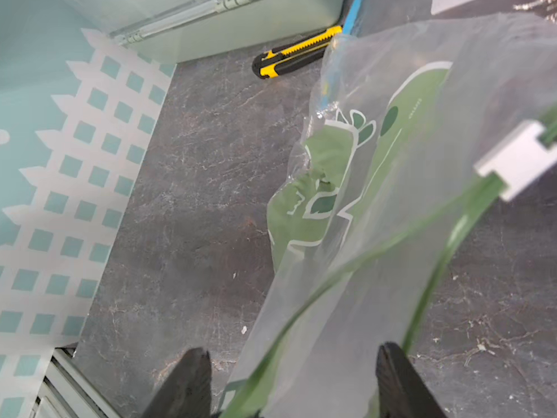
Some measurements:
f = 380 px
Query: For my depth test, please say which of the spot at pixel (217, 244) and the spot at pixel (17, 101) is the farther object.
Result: The spot at pixel (17, 101) is further.
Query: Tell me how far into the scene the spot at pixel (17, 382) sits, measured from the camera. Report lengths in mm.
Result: Approximately 652 mm.
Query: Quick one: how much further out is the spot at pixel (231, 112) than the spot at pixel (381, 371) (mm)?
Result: by 457 mm
